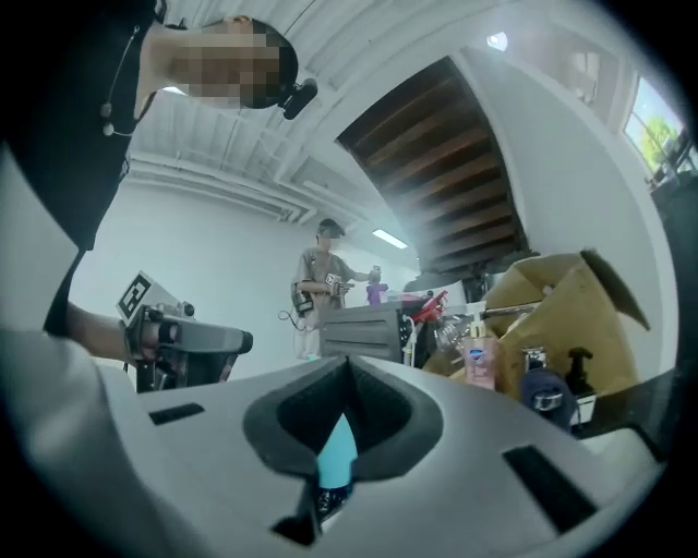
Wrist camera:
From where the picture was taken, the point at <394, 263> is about 3.81 m away.
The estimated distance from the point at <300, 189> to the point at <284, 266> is 1.00 m.
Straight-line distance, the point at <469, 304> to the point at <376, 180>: 1.68 m.
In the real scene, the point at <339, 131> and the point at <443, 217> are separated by 1.36 m, point to point.
